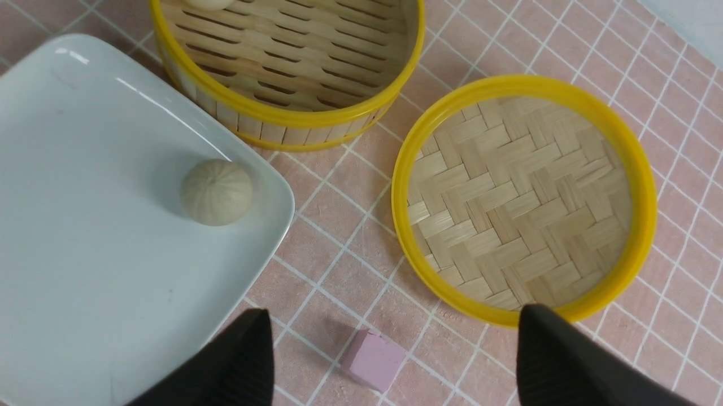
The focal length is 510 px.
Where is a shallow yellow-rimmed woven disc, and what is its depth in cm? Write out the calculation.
Position in the image: (523, 188)
Opposite edges: (393, 212), (654, 186)
Size in the image = sqrt((654 - 393)^2 + (212 - 186)^2) = 262 px
True size: about 22.3 cm
Distance from the camera = focal length * true size / size in the image = 510 * 22.3 / 262 = 43.4 cm
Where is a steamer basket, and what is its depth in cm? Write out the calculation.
Position in the image: (295, 66)
Opposite edges: (170, 75), (409, 75)
Size in the image = 409 - 170 = 239 px
True size: about 19.4 cm
Distance from the camera = focal length * true size / size in the image = 510 * 19.4 / 239 = 41.4 cm
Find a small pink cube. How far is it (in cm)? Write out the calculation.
Position in the image: (375, 354)
Opposite edges: (348, 348), (396, 372)
Size in the image = sqrt((396 - 348)^2 + (372 - 348)^2) = 54 px
True size: about 4.3 cm
Distance from the camera = focal length * true size / size in the image = 510 * 4.3 / 54 = 40.6 cm
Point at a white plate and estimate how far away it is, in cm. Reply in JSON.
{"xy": [126, 279], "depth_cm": 38.8}
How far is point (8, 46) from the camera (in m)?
0.410
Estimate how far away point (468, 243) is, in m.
0.461
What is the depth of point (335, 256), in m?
0.437
